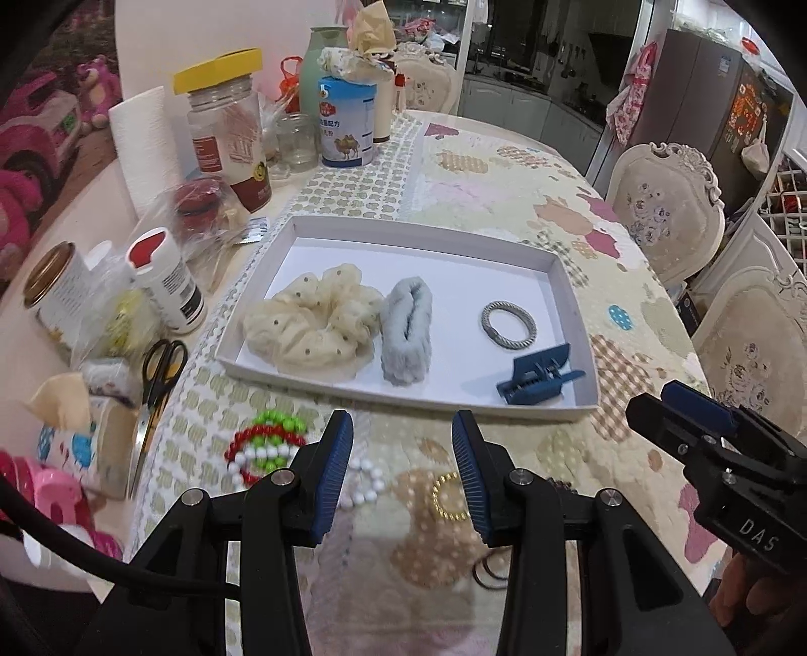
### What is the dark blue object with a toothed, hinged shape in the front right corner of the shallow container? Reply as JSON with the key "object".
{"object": "hair claw clip"}

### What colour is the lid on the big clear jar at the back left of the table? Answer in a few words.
Bright yellow

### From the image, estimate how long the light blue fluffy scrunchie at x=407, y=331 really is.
About 9.2 cm.

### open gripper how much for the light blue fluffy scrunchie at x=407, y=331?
About 3.8 cm.

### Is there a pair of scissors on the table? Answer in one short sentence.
Yes, a pair of scissors is lying on the left side of the table.

